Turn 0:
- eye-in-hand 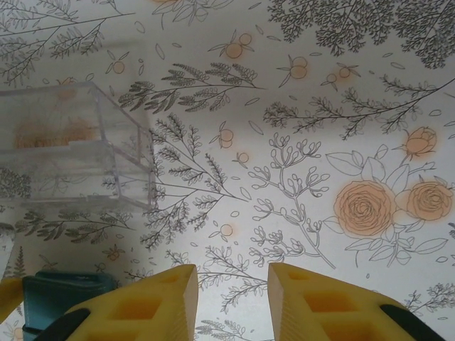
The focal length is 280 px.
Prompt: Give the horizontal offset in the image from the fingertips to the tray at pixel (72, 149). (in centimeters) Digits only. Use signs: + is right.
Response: -12.7

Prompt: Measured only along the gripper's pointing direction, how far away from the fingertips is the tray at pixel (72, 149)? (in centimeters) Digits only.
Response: 13.9

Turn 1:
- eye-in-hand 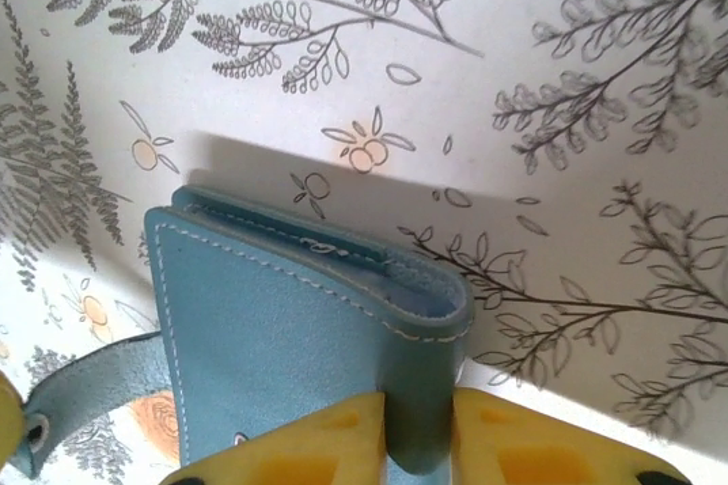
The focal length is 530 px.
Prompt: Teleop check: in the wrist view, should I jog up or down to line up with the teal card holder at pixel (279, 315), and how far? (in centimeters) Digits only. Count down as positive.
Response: -1.3

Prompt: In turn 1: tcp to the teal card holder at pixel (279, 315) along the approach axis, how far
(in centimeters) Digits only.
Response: 1.2

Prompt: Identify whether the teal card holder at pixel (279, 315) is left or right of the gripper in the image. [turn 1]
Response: left

